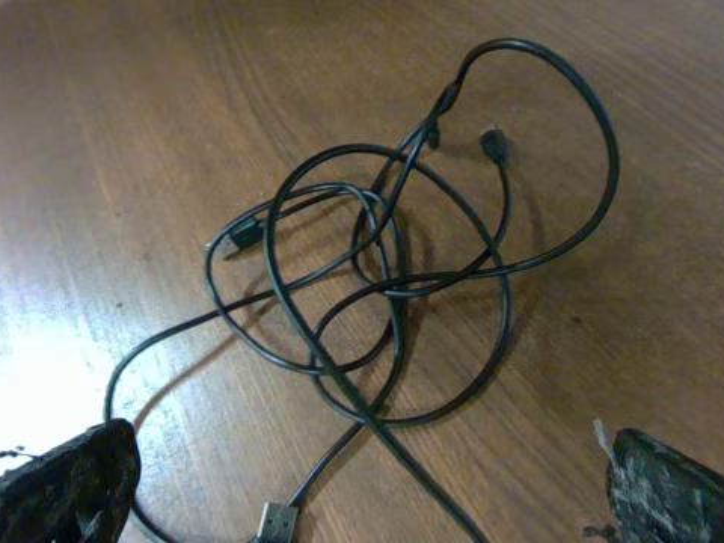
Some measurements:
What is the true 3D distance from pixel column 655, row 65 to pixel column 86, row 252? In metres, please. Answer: Estimated: 0.344 m.
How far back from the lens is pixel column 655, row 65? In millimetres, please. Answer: Depth: 261 mm.
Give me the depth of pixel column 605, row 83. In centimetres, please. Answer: Close to 26.4 cm.
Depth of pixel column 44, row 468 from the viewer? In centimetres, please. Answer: Around 7.4 cm.
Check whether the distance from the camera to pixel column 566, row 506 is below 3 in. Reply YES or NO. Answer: NO
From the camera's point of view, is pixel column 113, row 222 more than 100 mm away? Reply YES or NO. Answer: YES
